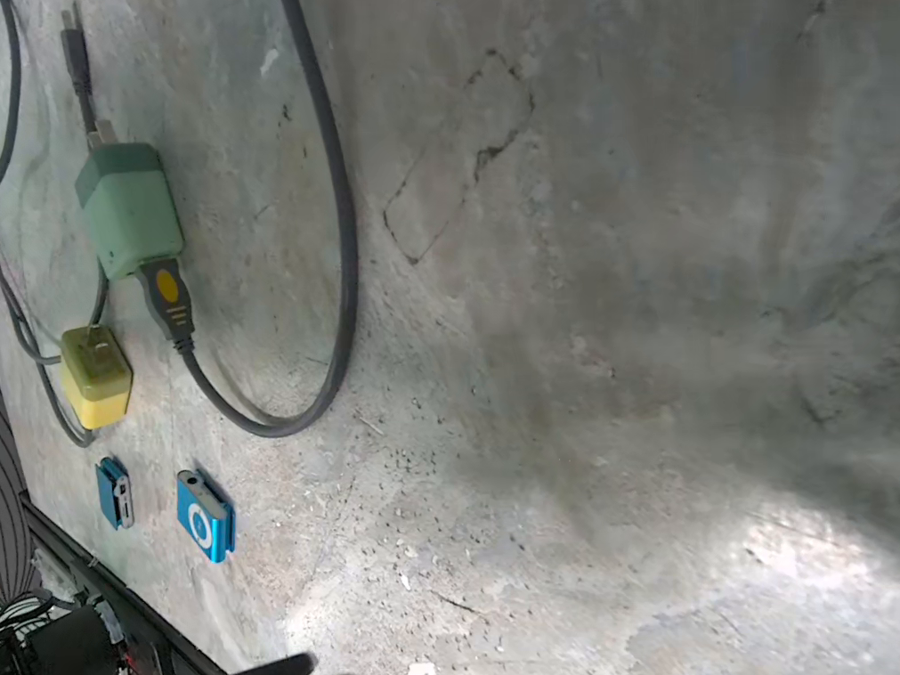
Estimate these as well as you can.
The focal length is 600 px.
The Euclidean distance from the green charger @ (x=128, y=212) to the yellow charger @ (x=93, y=378) measures 12.5 centimeters.
The span of the yellow charger @ (x=93, y=378) from edge to edge is 4.4 centimeters.
The yellow charger @ (x=93, y=378) is at a depth of 34.4 centimeters.
From where the picture was taken, the green charger @ (x=128, y=212) is about 25.2 centimeters away.
